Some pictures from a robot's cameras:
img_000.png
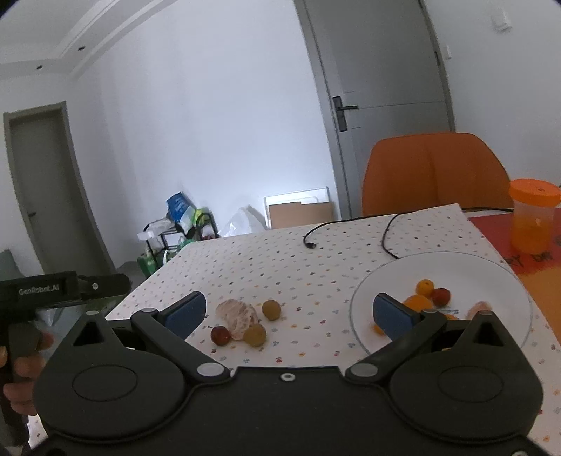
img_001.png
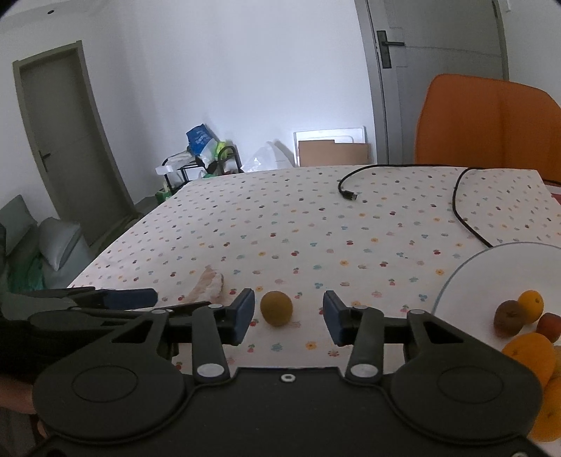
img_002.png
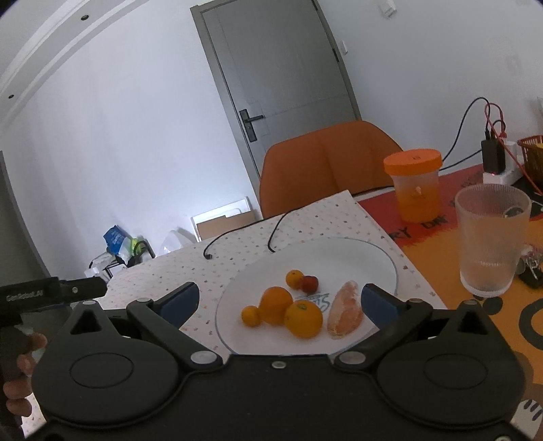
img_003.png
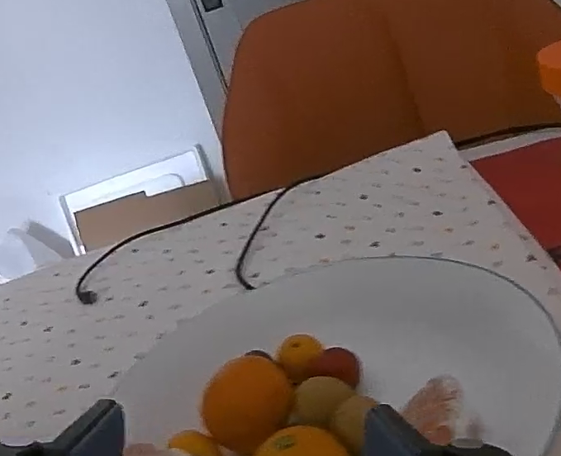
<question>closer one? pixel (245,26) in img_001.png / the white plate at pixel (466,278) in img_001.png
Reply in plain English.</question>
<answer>Between pixel (245,26) in img_001.png and the white plate at pixel (466,278) in img_001.png, the one closer to the camera is the white plate at pixel (466,278) in img_001.png.</answer>
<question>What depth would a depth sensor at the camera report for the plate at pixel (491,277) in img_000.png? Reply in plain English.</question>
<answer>The scene depth at the plate at pixel (491,277) in img_000.png is 0.25m.</answer>
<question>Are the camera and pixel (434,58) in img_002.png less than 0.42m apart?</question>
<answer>no</answer>
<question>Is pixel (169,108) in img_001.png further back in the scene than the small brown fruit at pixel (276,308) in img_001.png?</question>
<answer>yes</answer>
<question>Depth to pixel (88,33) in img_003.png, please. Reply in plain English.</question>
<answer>Pixel (88,33) in img_003.png is at a depth of 1.65m.</answer>
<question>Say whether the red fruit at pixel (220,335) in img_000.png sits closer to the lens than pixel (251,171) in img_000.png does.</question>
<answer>yes</answer>
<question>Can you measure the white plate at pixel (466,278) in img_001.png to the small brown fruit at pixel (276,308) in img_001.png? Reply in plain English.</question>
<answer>In the real scene, the white plate at pixel (466,278) in img_001.png and the small brown fruit at pixel (276,308) in img_001.png are separated by 0.14m, point to point.</answer>
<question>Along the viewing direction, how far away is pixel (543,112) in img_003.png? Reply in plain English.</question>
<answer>The distance from the camera to pixel (543,112) in img_003.png is 0.68m.</answer>
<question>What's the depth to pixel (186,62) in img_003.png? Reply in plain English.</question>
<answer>Looking through the camera, pixel (186,62) in img_003.png is about 1.70m away.</answer>
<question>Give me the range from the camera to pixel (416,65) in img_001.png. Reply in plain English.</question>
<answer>Pixel (416,65) in img_001.png sits 1.11m from the camera.</answer>
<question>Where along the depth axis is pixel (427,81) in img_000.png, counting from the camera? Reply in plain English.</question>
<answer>The camera's distance to pixel (427,81) in img_000.png comes out to 1.31m.</answer>
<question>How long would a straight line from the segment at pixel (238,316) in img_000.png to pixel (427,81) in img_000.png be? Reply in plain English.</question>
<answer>The distance separating the segment at pixel (238,316) in img_000.png and pixel (427,81) in img_000.png is roughly 1.75m.</answer>
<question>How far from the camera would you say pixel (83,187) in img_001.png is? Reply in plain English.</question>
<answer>The distance between the lens and pixel (83,187) in img_001.png is 1.87m.</answer>
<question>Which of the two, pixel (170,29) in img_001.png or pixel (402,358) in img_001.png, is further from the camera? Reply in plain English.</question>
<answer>When pixel (170,29) in img_001.png and pixel (402,358) in img_001.png are compared by camera distance, the farther is pixel (170,29) in img_001.png.</answer>
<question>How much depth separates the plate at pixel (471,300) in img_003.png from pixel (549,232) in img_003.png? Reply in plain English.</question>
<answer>Depth-wise, pixel (549,232) in img_003.png exceeds the plate at pixel (471,300) in img_003.png by 0.09m.</answer>
